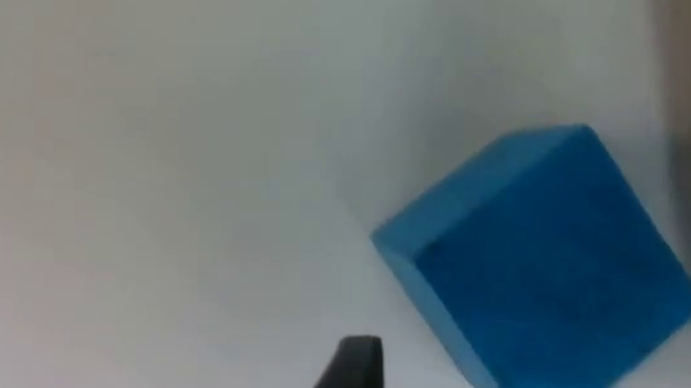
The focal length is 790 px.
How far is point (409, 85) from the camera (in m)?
0.212
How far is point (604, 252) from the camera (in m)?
0.170
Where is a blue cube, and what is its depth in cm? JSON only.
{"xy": [545, 274], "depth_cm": 16.7}
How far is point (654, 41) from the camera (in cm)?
22.8
